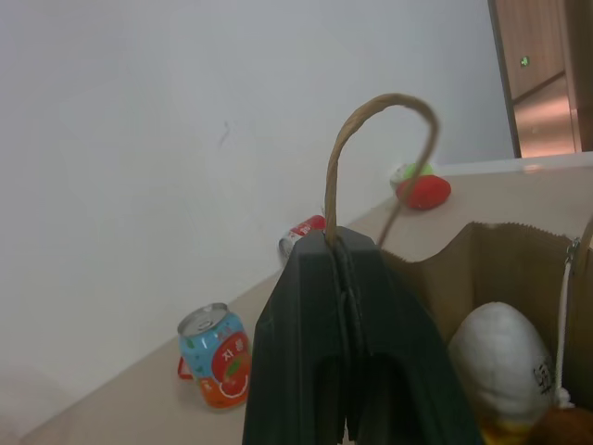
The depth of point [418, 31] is 85.9 centimetres.
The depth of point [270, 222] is 63.1 centimetres.
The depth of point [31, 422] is 44.3 centimetres.
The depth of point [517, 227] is 21.1 centimetres.
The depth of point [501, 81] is 109.5 centimetres.
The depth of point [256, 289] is 59.6 centimetres.
